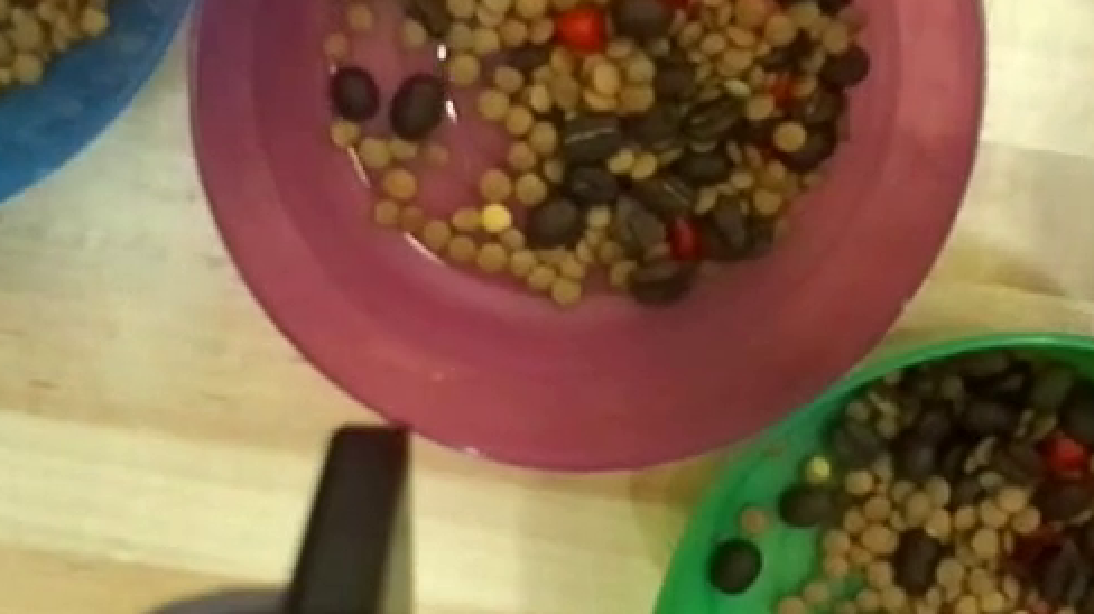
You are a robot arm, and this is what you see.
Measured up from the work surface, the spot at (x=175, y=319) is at 0.0 centimeters.
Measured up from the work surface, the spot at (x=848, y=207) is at 2.1 centimeters.
